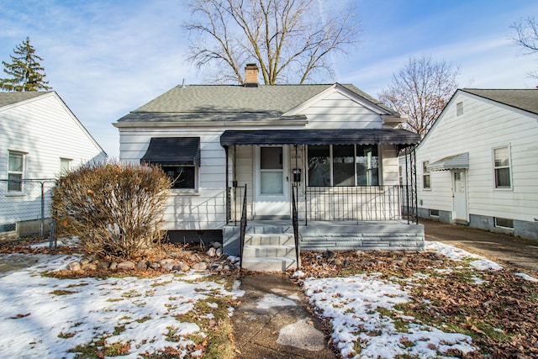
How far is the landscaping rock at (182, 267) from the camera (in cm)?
543.4
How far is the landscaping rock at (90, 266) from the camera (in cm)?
535.5
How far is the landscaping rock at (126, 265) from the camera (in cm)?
534.0
